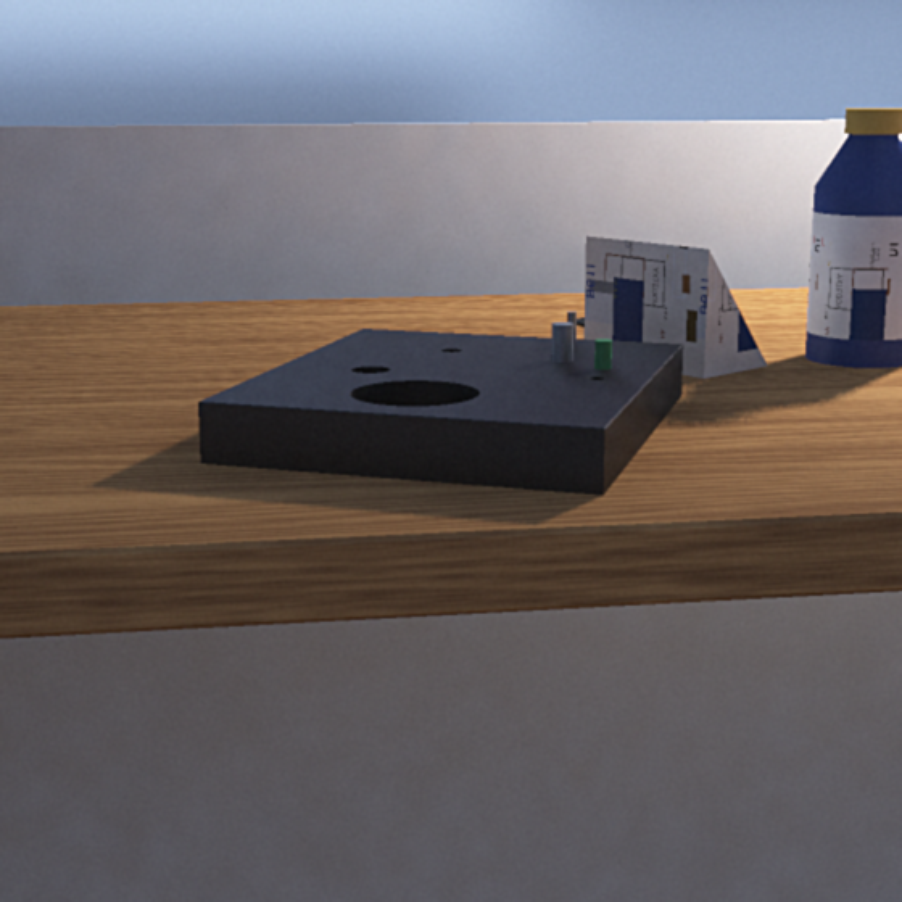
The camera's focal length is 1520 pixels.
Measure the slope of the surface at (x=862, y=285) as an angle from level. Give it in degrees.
90

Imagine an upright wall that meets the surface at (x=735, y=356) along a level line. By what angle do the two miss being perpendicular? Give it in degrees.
90

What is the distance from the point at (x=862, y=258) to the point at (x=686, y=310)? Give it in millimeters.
99

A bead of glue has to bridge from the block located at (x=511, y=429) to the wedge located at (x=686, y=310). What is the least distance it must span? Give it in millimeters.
47

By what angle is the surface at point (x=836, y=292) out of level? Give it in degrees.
90

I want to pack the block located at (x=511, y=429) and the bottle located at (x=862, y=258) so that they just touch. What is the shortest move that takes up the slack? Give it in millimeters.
121

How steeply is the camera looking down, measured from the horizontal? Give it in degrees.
14

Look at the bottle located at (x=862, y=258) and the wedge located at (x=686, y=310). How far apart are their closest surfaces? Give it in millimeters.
30

